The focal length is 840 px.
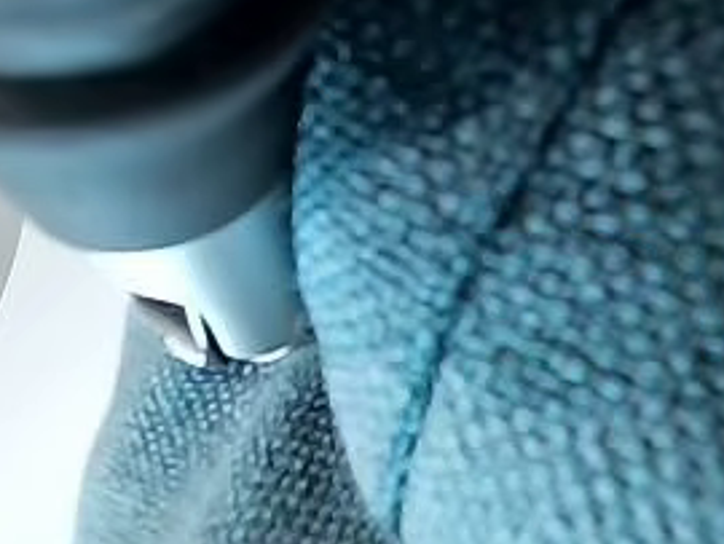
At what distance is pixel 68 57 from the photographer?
0.206 feet

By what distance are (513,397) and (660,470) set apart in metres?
0.011

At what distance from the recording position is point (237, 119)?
6.9cm

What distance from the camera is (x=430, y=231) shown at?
0.062m

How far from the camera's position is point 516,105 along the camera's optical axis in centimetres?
5.9

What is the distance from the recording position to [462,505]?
0.064 metres

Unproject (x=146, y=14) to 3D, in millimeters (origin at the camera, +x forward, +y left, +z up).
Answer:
(60, 15, 18)

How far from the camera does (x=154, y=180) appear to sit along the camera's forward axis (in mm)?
72

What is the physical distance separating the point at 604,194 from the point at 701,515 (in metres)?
0.022

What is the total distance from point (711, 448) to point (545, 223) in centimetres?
1.8

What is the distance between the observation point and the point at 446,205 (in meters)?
0.061

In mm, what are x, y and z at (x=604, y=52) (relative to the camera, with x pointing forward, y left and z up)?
(57, -17, 15)

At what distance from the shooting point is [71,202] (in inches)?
2.82

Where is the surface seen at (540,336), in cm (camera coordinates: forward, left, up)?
(6.0, -1.3, -0.4)

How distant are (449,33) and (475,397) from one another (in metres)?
0.027

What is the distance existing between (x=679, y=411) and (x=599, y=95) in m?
0.022

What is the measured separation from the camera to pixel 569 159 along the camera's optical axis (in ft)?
0.191

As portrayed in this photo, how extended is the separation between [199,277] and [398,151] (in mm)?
26
